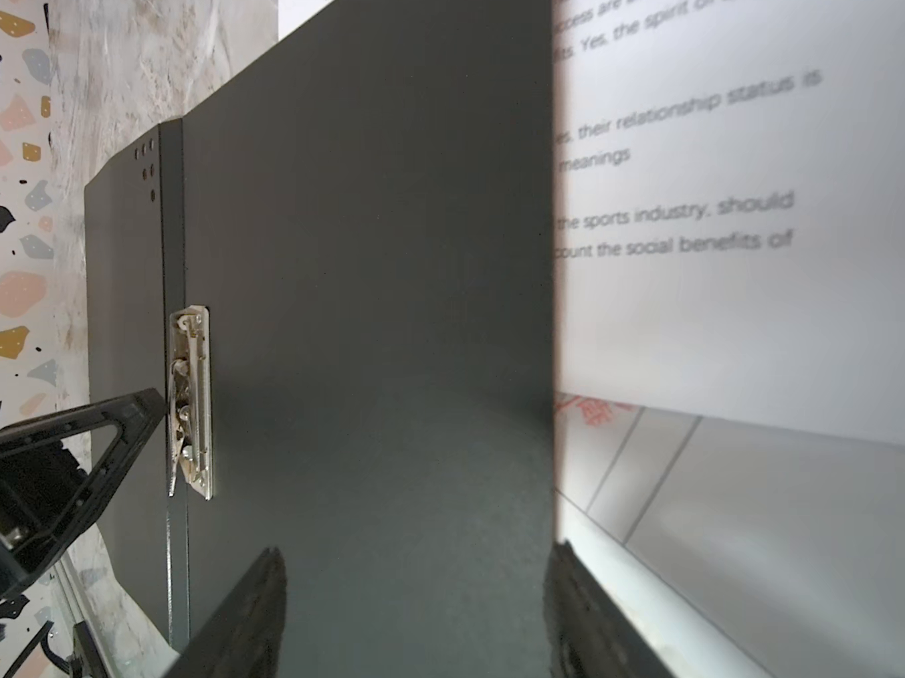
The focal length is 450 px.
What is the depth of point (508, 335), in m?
0.117
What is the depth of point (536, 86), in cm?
11.0
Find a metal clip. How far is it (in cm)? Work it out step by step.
Pixel: (190, 352)
Opposite edges: (190, 307), (190, 486)
Apparent span = 486 - 307 = 179 px
Actual span ≈ 9.9 cm
Distance = focal length × actual span / apparent span = 450 × 9.9 / 179 = 24.9 cm
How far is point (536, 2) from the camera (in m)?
0.109
